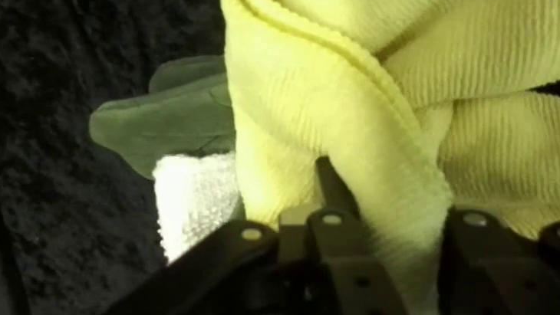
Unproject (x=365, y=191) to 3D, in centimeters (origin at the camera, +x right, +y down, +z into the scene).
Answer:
(2.0, 0.8, 13.6)

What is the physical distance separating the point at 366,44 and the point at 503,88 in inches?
1.47

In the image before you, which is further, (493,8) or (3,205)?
(3,205)

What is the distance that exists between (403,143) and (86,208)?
0.207 metres

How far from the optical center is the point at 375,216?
0.441 feet

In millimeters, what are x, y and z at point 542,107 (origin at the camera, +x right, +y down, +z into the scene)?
(74, -14, 159)

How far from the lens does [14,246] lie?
12.43 inches

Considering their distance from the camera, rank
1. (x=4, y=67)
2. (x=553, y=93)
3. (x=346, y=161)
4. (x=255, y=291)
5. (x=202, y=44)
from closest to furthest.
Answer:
1. (x=255, y=291)
2. (x=346, y=161)
3. (x=553, y=93)
4. (x=202, y=44)
5. (x=4, y=67)

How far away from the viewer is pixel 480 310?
108 mm

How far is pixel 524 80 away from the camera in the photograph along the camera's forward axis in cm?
14.3

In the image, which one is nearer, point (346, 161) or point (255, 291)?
point (255, 291)

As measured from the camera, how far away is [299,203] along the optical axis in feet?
0.497

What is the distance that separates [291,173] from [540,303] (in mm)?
73

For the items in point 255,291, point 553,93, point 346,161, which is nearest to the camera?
point 255,291

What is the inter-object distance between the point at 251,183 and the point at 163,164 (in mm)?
62

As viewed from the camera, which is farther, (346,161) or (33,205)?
(33,205)

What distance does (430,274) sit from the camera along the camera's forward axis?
13.6cm

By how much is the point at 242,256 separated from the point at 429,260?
1.98 inches

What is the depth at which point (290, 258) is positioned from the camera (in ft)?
0.404

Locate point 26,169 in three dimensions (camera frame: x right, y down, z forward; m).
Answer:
(-0.135, 0.006, 0.297)

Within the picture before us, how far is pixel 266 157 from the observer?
15.5 centimetres

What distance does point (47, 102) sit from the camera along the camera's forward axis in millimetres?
281
